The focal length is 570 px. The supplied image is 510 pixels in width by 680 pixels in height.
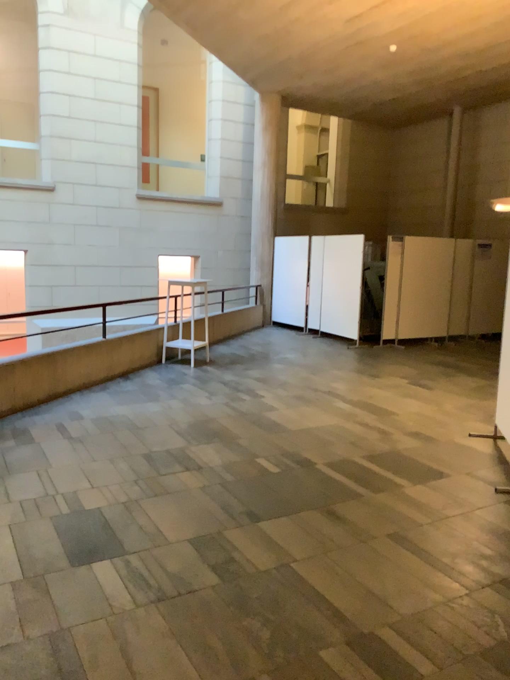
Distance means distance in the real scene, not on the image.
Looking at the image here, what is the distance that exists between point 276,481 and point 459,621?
1.65 m

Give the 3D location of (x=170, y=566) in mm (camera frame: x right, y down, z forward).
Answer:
(-418, 1163, 2818)

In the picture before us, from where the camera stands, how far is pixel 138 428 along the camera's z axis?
4902mm

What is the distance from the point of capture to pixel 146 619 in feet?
7.91

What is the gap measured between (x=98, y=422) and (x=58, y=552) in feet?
7.01

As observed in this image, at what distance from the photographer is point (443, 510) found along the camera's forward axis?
354 centimetres

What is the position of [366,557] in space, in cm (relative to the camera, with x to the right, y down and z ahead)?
(59, 118, 296)

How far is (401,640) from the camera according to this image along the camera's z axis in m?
2.34

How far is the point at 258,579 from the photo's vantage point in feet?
8.95

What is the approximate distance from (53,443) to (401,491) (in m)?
2.64

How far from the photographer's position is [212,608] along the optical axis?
98.3 inches

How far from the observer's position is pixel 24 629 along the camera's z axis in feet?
7.59

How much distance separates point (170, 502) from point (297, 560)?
38.7 inches

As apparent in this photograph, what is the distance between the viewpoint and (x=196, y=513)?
11.2 feet

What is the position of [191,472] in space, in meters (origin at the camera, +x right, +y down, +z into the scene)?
(-0.44, 0.99, 4.01)

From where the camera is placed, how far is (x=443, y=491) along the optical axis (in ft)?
12.5
